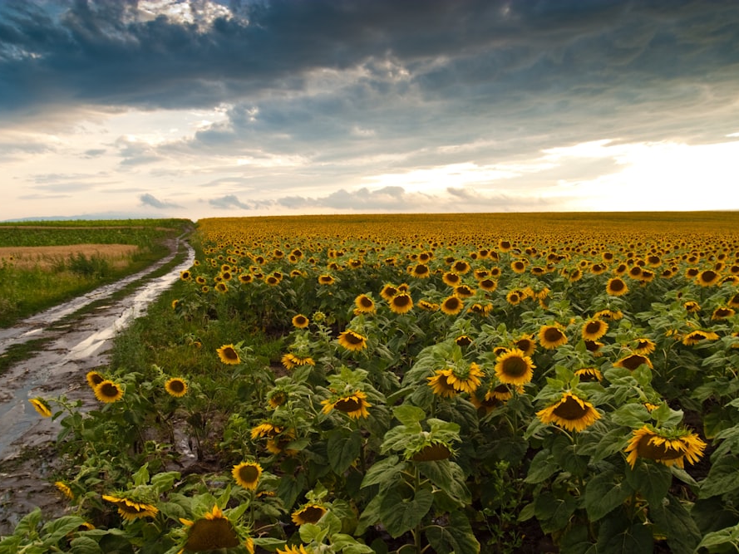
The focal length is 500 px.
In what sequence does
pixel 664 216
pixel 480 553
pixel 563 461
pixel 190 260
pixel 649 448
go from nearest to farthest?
pixel 649 448
pixel 563 461
pixel 480 553
pixel 190 260
pixel 664 216

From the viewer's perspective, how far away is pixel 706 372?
4.71 metres

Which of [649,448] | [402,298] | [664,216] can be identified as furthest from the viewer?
[664,216]

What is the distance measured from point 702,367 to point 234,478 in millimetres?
4177

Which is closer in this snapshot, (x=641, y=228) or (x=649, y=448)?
(x=649, y=448)

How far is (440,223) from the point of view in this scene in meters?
47.3

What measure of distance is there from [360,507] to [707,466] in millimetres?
3420

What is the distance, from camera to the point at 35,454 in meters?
5.35

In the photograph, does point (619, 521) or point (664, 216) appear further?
point (664, 216)

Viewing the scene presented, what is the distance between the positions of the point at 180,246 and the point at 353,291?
1205 inches

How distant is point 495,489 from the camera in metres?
3.59

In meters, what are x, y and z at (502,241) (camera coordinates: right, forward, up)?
(3.77, 14.12, 1.01)

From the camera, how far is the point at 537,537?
375 cm

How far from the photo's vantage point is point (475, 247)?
14367 mm

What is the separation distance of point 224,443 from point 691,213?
3578 inches

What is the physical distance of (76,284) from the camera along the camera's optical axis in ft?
56.5

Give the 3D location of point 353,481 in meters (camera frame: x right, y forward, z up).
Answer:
(-0.11, 3.46, -1.41)

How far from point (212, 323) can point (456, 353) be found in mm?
7653

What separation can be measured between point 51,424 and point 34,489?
66.7 inches

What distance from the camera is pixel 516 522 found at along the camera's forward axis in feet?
11.4

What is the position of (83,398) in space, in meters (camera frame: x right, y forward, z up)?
(-3.96, 7.01, -1.68)

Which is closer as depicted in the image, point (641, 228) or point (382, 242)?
point (382, 242)

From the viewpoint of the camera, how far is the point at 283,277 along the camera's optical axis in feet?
36.5
